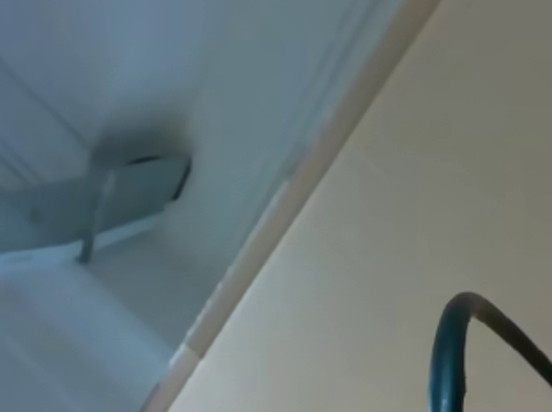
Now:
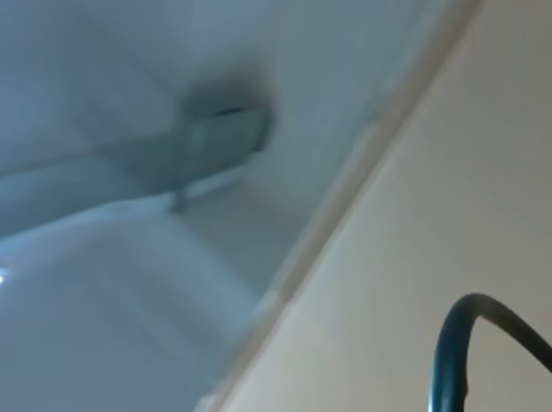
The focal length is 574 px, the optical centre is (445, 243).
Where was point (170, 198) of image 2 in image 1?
[76, 247]
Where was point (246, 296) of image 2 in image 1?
[154, 351]
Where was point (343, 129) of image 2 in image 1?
[265, 179]
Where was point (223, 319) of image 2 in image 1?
[130, 377]
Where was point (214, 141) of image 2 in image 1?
[127, 189]
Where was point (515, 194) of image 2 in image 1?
[428, 247]
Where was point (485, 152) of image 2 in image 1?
[399, 206]
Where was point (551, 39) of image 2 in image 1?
[460, 102]
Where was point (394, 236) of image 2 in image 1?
[309, 288]
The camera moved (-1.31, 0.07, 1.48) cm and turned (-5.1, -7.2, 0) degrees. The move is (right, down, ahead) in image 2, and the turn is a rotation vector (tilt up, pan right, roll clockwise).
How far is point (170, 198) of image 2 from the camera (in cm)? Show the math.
Match in image 1: (76, 247)
Lens distortion: small
Without the rotation = (76, 247) rotated by (5.1, 7.2, 0) degrees = (170, 197)
Parallax in y = 197 - 198 = -1 px, too small to triangulate
Depth ≈ 270.8 cm
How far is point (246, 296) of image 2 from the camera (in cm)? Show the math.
Match in image 1: (154, 351)
Lens distortion: small
Without the rotation = (154, 351) rotated by (5.1, 7.2, 0) degrees = (243, 295)
Parallax in x = 243 - 246 = -3 px, too small to triangulate
Depth ≈ 290.6 cm
